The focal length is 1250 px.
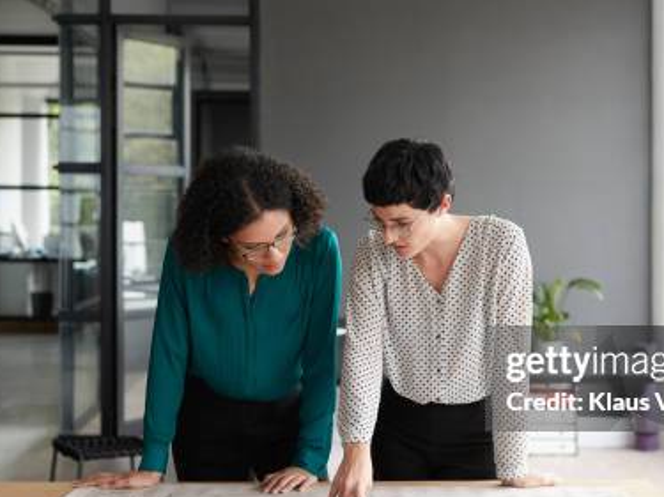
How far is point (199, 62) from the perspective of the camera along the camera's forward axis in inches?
284

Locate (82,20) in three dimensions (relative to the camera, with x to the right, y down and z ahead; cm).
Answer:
(-135, -124, 684)

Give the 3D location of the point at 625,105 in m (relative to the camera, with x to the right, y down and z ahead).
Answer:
(1.63, -0.80, 6.85)

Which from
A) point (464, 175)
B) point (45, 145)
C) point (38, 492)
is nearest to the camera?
point (38, 492)

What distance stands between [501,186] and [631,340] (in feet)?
3.69

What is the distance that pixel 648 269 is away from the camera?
688 centimetres

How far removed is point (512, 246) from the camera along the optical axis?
2506 mm

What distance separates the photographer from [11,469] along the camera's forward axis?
21.0 ft

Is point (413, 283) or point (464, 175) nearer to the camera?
point (413, 283)

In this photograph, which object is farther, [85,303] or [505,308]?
[85,303]

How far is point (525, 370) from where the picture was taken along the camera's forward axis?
2510mm

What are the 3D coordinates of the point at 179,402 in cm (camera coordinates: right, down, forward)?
(-33, 33, 268)

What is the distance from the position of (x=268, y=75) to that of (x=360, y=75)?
1.66ft

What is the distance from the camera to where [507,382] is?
2516mm

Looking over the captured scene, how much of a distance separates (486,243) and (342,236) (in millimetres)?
4389

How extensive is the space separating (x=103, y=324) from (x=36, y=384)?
2.53 m

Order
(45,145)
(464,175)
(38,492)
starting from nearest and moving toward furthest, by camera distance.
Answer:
(38,492)
(464,175)
(45,145)

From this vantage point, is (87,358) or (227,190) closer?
(227,190)

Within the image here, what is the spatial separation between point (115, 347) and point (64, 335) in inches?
11.9

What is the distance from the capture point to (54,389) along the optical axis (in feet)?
29.6

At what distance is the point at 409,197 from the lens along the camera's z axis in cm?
236

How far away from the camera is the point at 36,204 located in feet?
41.9

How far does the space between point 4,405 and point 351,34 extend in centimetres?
353
